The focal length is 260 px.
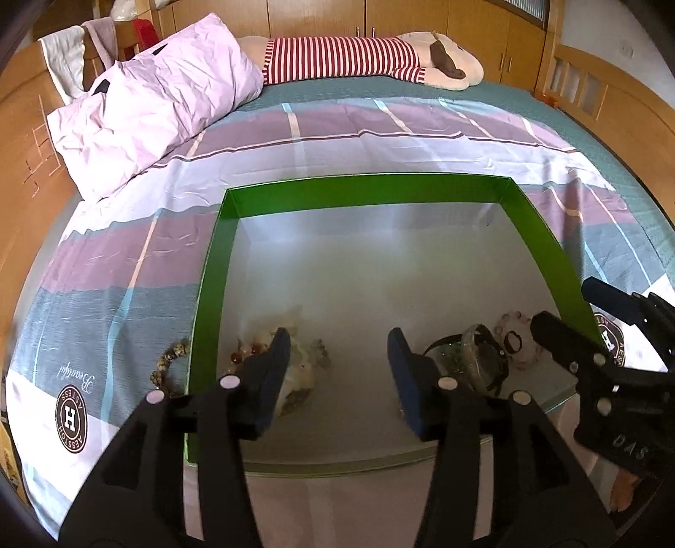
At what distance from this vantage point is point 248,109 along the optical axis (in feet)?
1.762

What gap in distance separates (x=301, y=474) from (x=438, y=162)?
16.07 inches

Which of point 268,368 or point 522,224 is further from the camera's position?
point 522,224

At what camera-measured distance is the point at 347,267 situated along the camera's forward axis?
24.1 cm

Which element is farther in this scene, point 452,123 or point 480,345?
point 452,123

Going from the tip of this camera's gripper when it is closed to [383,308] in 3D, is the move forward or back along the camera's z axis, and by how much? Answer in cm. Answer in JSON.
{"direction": "forward", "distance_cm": 8.6}

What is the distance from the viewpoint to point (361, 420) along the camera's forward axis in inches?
6.43

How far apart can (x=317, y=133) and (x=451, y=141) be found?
24.5 centimetres

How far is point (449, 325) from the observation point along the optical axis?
0.204 m

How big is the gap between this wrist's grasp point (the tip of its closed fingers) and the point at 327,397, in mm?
75

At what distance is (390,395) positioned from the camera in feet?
0.569

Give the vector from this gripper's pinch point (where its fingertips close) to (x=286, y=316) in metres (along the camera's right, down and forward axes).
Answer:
(-0.042, 0.006, 0.082)

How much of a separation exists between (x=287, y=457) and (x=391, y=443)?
7.5 centimetres

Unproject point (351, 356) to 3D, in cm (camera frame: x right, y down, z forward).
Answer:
(1.1, 6.8, 19.2)

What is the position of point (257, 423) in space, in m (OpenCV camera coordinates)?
(-0.023, 0.045, 0.064)

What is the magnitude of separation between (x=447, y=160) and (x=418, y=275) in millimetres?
240

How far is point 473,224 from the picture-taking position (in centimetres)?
26.2

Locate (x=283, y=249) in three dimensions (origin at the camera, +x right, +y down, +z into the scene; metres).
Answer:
(-0.053, -0.018, 0.253)

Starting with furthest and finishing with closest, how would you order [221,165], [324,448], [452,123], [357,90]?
[357,90], [452,123], [221,165], [324,448]

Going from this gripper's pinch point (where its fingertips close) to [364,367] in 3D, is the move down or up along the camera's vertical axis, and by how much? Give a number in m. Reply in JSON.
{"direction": "down", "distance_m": 0.041}

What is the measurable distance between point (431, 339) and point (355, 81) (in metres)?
0.795

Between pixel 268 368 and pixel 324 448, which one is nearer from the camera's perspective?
pixel 268 368

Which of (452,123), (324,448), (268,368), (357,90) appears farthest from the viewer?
(357,90)

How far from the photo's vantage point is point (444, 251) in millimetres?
249

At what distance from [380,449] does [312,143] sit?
416 millimetres

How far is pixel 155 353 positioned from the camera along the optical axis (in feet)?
0.618

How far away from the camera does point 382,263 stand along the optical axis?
0.795 feet
